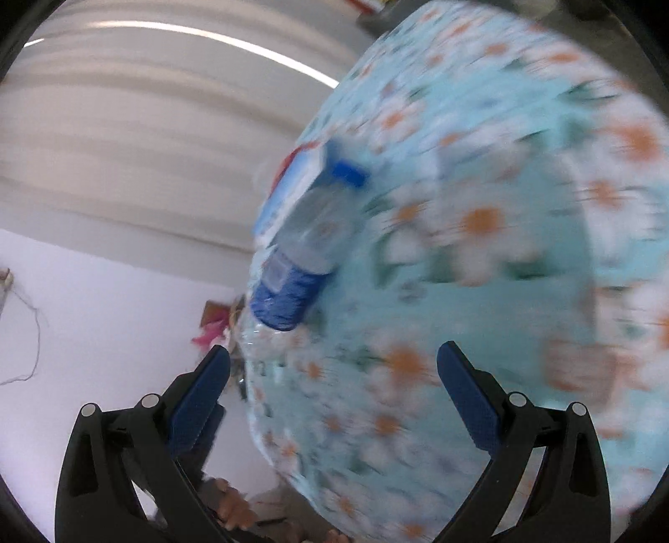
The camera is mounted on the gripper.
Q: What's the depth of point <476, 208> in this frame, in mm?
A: The depth is 133 mm.
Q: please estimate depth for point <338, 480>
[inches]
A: It's about 7.0 in away.
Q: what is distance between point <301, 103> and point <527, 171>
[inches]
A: It comes to 41.6 in.
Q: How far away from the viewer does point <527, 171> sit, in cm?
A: Close to 10.6 cm.
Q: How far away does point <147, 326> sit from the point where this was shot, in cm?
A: About 127.7 cm.
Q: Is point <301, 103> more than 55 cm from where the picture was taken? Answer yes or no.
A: Yes.
